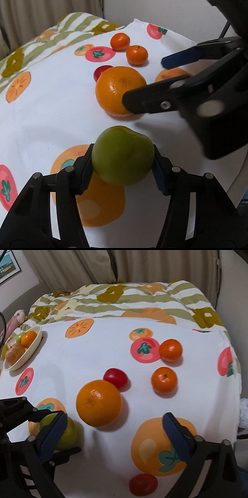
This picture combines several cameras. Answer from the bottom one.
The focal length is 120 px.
A straight line from the cloth near [85, 357] to the green-striped floral quilt near [132, 298] would be 62.1 cm long.
Of the green-striped floral quilt near [132, 298] and the cream bowl near [34, 345], the one farther from the camera is the green-striped floral quilt.
Checking the cloth near [85, 357] against the surface at [88, 390], the farther from the camera turns out to be the cloth near [85, 357].
The camera's distance to the surface at [148, 422] comes out to 14.1 cm.
Measured from the camera, the closer of the surface at [127, 476] and the surface at [99, 328] is the surface at [127, 476].
The z-distance from the camera to the surface at [125, 312] is 59.4 cm.
The cream bowl near [34, 345] and the surface at [88, 390] are 26.6 cm apart.
